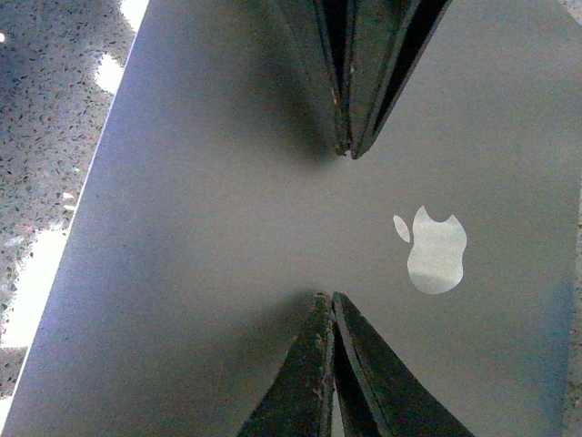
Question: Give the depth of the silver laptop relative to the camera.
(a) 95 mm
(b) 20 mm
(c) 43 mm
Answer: a

